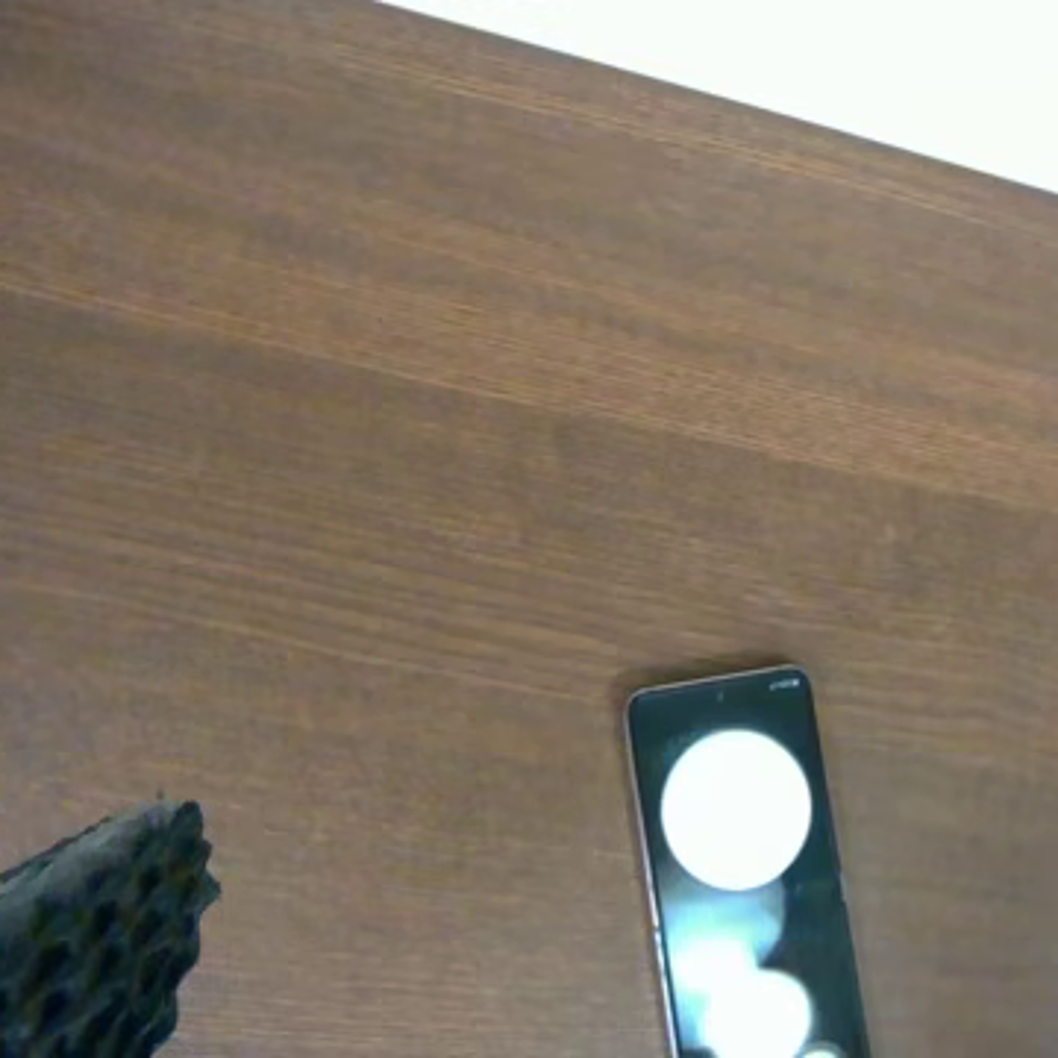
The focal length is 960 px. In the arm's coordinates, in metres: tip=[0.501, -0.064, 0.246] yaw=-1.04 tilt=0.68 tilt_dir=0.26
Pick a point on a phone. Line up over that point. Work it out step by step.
Phone: pixel (753, 938)
Where the gripper would land: (511, 759)
Gap right in the picture ≈ 0.088 m
Gap up in the picture ≈ -0.063 m
Picture right, in the arm's axes = (cos(yaw), sin(yaw)) = (cos(-1.04), sin(-1.04)) = (0.506, -0.862)
Picture up, in the arm's axes = (-sin(yaw), cos(yaw)) = (0.862, 0.506)
Move = gap right × picture right + gap up × picture up = 0.088 × (0.506, -0.862) + (-0.063) × (0.862, 0.506) = (-0.010, -0.108) m
Goal = tip + move = (0.501, -0.064) + (-0.010, -0.108) = (0.491, -0.172) m
Distance to move = √((-0.010)² + (-0.108)²) = 0.108 m
Lined up before moving (within 0.02 m)? 0.108 ≥ 0.02, so no
